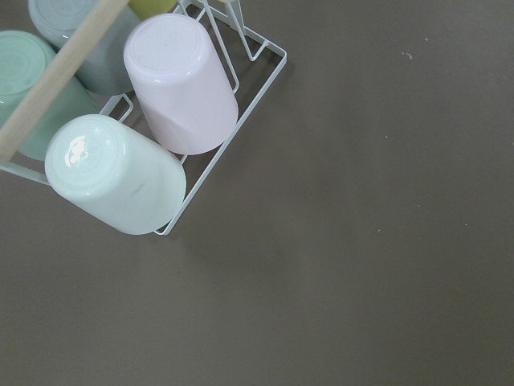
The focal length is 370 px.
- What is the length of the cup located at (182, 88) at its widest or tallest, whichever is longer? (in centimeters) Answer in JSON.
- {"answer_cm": 10.2}
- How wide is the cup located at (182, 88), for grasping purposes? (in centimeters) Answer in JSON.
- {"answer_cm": 6.2}
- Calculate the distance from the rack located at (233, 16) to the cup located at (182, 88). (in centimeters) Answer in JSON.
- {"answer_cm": 10.6}
